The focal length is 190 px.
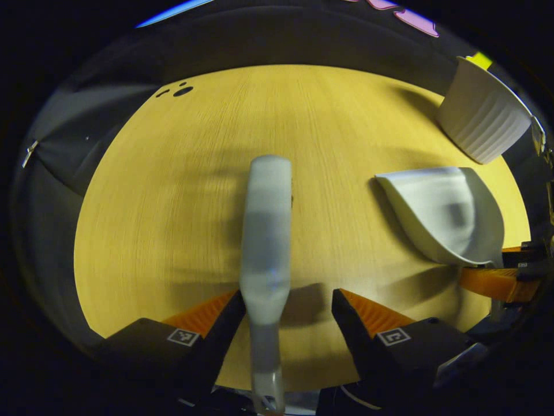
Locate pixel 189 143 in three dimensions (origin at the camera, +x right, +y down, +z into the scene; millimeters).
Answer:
(-134, -111, 243)

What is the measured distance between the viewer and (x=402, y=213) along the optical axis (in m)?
0.166

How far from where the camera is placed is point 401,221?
0.556 feet

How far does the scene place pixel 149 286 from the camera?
16.0 cm

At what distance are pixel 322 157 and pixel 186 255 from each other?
8.08 inches

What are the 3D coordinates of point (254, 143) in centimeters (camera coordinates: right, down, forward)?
(-3.0, -9.9, 23.3)

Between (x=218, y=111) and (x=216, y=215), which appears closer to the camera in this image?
(x=216, y=215)

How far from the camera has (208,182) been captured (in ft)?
0.692

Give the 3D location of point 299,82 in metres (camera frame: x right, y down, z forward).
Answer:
(0.044, -0.303, 0.307)

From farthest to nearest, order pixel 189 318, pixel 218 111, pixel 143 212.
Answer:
pixel 218 111
pixel 143 212
pixel 189 318

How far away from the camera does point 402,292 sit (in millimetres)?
143

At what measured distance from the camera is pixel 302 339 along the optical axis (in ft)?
0.438

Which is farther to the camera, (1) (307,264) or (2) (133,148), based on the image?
(2) (133,148)

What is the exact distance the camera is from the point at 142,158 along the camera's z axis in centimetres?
24.2

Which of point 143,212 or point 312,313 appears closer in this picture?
point 312,313

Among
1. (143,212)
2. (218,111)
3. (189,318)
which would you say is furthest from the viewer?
(218,111)

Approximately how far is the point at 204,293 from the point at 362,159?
0.256 meters

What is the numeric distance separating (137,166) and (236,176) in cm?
19.0

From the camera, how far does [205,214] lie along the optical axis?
19.4 cm

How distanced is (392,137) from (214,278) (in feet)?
1.077

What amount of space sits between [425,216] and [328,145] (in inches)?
6.36

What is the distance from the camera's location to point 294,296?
0.506ft
